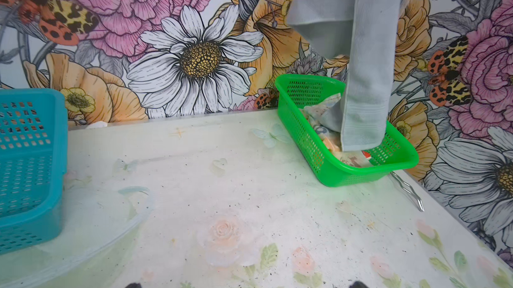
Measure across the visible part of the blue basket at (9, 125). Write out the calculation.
Actual size ≈ 24.9 cm
Opposite edges: (9, 89), (9, 251)
Size in pixels = 251 − 89 = 162 px
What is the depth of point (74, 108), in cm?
47.7
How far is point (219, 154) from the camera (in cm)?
50.8
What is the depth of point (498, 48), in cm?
48.2
